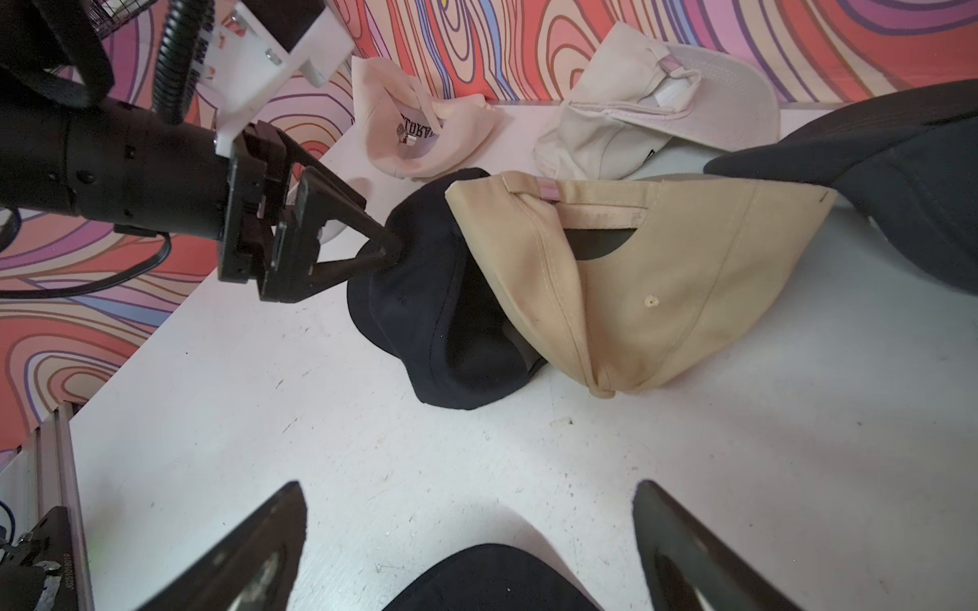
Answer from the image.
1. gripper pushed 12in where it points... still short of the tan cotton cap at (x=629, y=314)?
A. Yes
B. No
B
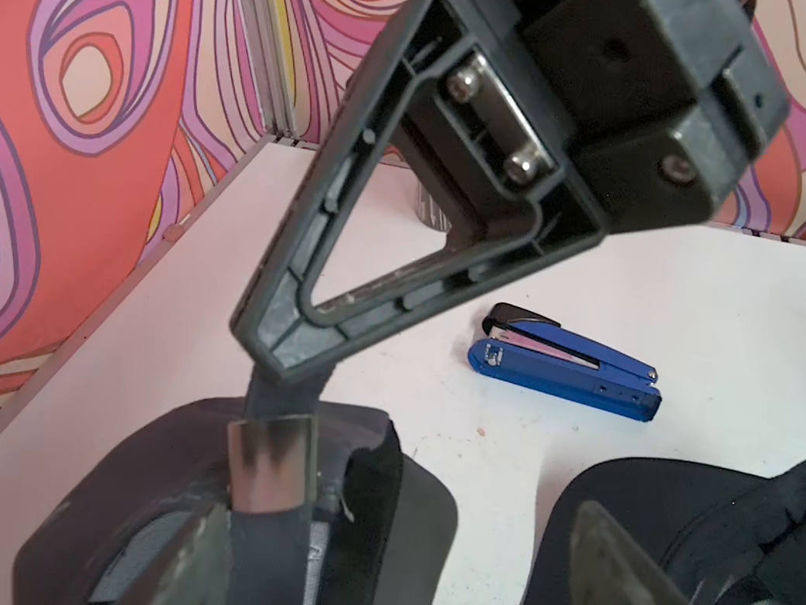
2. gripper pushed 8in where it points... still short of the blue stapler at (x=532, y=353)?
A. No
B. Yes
B
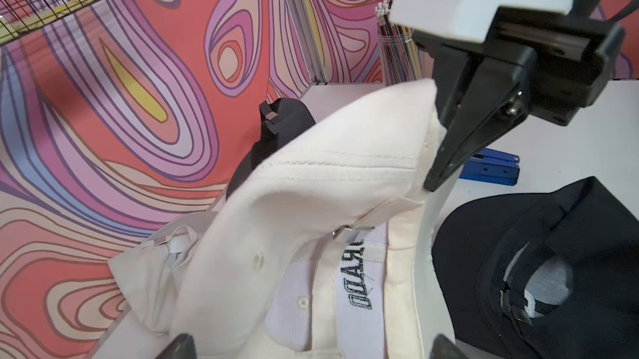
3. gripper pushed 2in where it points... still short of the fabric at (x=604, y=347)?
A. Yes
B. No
A
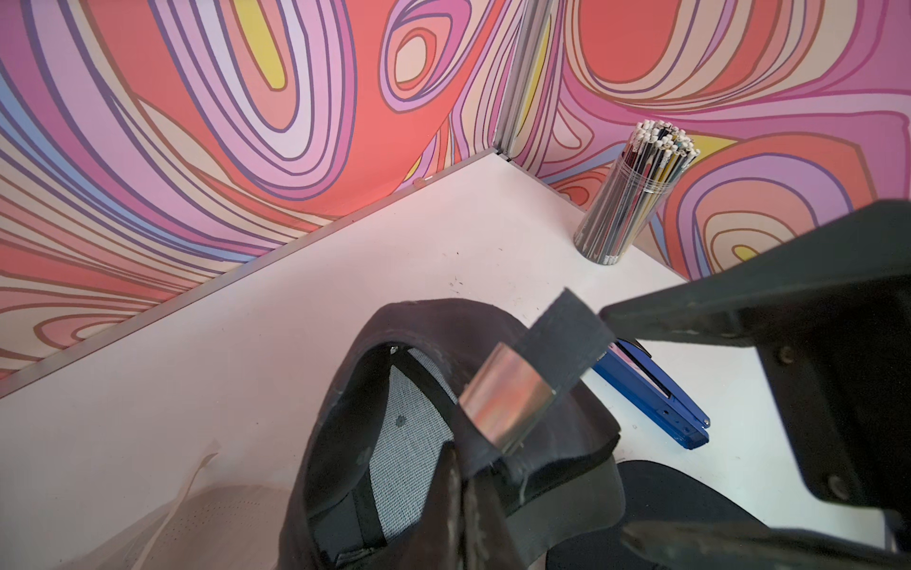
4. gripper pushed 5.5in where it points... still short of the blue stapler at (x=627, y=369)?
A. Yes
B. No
A
